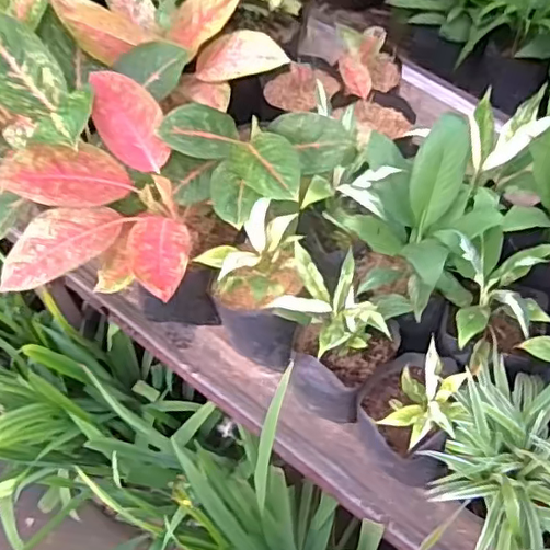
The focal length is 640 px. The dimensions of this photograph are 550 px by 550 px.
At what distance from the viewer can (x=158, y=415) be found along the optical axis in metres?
1.327

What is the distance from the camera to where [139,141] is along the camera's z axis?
95.5cm

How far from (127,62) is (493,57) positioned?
1482 millimetres

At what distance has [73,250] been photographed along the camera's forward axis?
87.8 centimetres

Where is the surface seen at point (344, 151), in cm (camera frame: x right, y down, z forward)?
(10.2, -16.6, 92.4)

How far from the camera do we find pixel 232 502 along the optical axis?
1.053 m

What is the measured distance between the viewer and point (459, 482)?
2.488ft

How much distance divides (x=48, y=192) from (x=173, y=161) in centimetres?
17.3

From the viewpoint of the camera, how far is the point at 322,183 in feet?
2.973

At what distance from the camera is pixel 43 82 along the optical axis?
97.6cm

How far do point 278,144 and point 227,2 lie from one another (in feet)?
0.859

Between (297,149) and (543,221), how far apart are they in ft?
1.145

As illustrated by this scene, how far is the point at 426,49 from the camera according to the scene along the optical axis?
7.390 ft

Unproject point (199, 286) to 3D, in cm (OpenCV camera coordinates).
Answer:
(-10.9, 2.3, 98.8)

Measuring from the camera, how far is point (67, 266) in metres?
0.881

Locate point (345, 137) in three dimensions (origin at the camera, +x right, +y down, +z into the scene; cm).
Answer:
(10.3, -18.4, 91.8)
